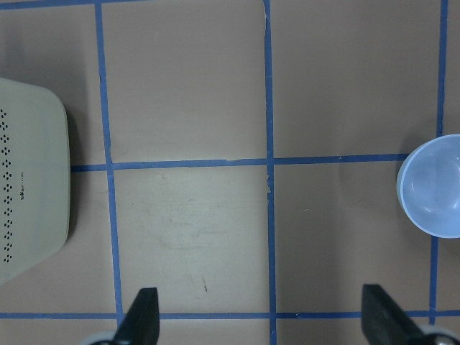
whats the distance to the blue bowl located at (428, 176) from the gripper fingers
Answer: 413 mm.
